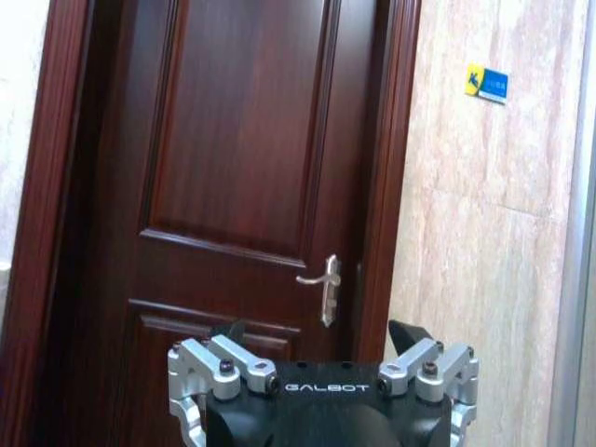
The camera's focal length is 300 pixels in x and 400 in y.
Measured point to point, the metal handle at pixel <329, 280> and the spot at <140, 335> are 48.3 centimetres apart.
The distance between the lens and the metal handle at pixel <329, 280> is 79.5 centimetres.
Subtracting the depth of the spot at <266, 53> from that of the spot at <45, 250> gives -19.1 centimetres.
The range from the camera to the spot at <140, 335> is 75.1 centimetres.
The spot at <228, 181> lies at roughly 79.6 centimetres from the camera.
